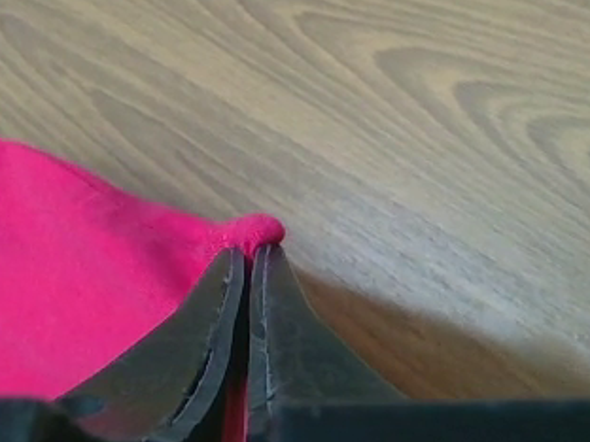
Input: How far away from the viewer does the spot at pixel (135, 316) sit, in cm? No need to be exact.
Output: about 28 centimetres
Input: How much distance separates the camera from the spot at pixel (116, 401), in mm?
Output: about 76 millimetres
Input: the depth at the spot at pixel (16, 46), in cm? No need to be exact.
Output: about 41 centimetres
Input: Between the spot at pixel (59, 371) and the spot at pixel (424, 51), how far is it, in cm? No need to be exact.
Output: about 19 centimetres
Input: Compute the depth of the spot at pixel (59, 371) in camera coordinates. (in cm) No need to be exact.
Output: about 30 centimetres
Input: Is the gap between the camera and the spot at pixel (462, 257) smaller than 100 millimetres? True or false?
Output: false
